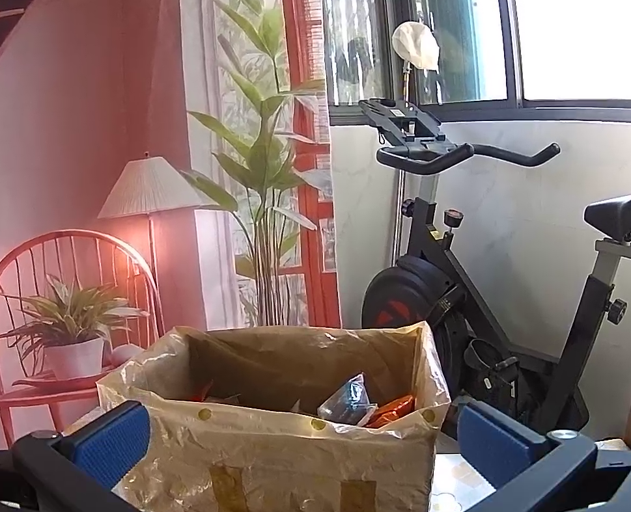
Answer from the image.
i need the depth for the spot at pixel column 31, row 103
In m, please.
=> 0.83
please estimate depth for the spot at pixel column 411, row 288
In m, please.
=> 1.42
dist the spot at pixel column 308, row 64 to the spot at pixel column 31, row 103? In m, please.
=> 0.67
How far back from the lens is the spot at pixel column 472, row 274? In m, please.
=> 1.60
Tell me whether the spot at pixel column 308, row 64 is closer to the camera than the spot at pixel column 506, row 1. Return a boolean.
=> true
